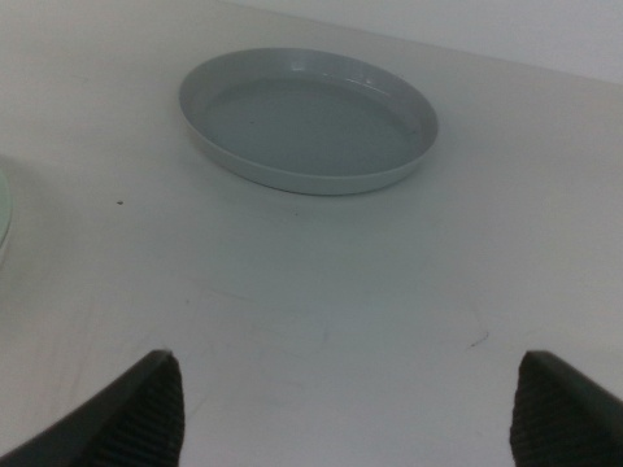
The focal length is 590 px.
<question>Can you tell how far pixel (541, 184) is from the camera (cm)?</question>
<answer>41.3 cm</answer>
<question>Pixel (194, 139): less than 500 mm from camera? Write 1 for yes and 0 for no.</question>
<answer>1</answer>
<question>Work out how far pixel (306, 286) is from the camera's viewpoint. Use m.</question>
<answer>0.305 m</answer>
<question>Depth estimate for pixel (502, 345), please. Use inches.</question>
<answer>11.3 in</answer>
